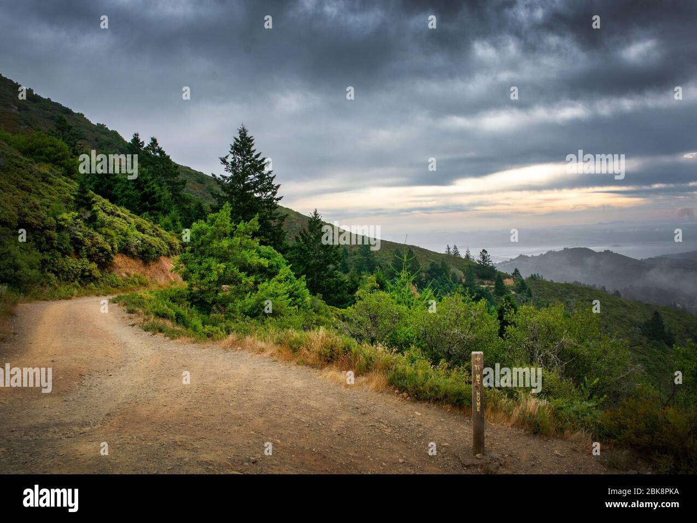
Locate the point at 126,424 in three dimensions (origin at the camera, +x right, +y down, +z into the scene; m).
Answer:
(-3.78, 2.78, 6.26)

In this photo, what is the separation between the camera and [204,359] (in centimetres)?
1117

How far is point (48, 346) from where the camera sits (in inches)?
436

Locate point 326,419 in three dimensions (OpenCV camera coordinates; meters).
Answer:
(-0.42, 3.03, 6.99)

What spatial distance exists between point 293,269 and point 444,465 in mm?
35627

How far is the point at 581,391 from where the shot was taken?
12249mm

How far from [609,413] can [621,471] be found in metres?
1.58

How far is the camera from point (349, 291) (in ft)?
144

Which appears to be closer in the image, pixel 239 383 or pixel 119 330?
pixel 239 383

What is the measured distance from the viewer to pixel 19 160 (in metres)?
30.0

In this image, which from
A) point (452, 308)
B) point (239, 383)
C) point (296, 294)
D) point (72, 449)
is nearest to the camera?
point (72, 449)

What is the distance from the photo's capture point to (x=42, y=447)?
526 centimetres

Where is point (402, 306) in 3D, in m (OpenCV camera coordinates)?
(2.44, 2.03, 16.62)

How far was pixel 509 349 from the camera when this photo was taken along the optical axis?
15.5 metres

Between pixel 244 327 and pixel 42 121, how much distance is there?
3643 inches

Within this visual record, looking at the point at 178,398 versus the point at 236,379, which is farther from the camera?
the point at 236,379

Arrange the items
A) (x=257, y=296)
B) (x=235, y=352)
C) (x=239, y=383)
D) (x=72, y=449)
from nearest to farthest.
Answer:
1. (x=72, y=449)
2. (x=239, y=383)
3. (x=235, y=352)
4. (x=257, y=296)

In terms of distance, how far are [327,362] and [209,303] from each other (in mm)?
9876

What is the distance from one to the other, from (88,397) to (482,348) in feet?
43.3

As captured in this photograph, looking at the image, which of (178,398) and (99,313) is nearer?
(178,398)

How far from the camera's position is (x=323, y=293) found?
4136 cm

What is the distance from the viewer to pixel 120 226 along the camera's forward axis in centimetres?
2792

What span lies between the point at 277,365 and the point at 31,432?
18.6 ft
